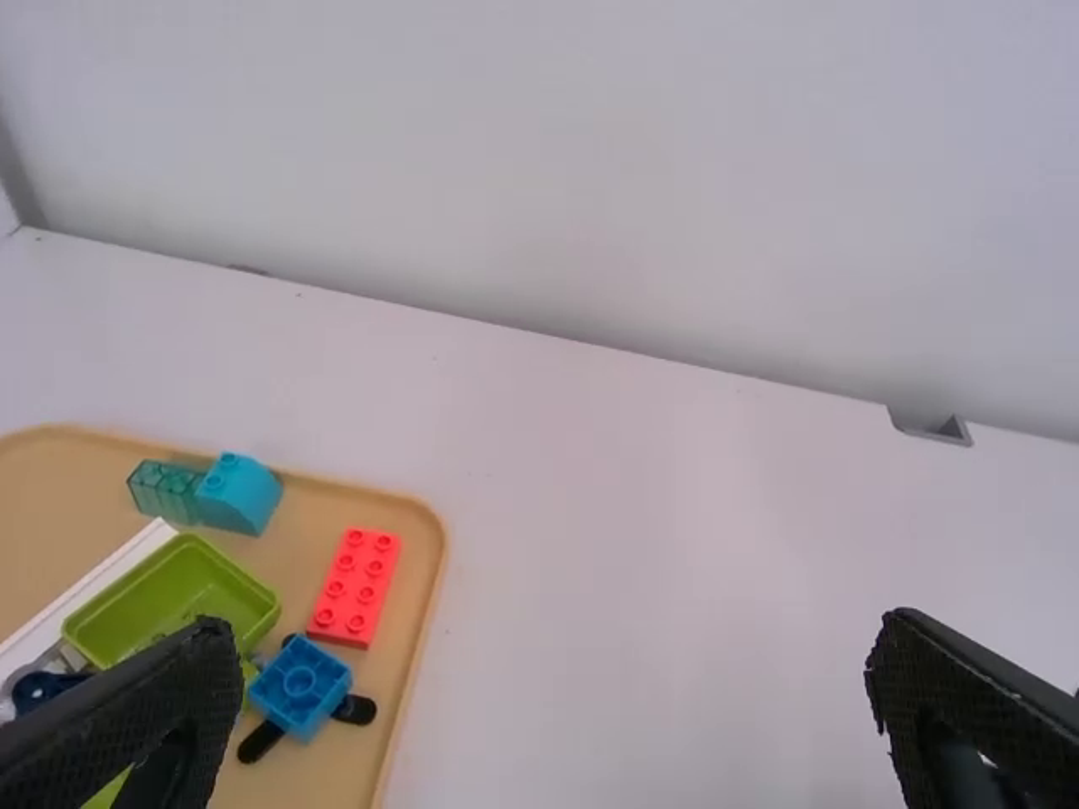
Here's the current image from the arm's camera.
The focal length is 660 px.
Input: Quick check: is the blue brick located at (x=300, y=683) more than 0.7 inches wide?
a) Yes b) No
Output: a)
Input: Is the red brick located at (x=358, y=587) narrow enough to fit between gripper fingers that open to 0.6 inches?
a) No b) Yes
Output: a)
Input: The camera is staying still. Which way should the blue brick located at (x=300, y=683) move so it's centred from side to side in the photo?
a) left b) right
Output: b)
